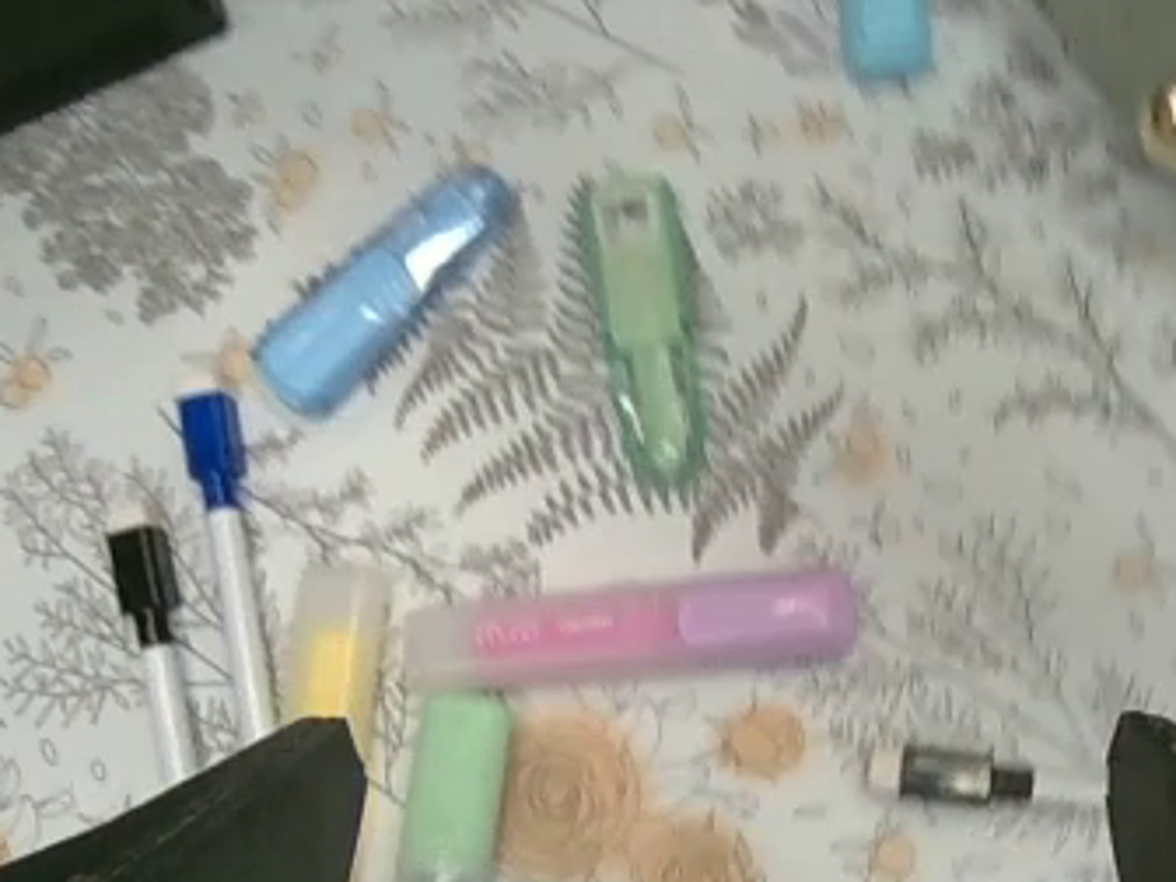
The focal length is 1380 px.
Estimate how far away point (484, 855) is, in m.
0.350
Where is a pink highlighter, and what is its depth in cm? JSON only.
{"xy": [631, 628], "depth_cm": 35.4}
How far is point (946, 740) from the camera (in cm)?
35.9
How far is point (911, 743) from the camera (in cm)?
35.8
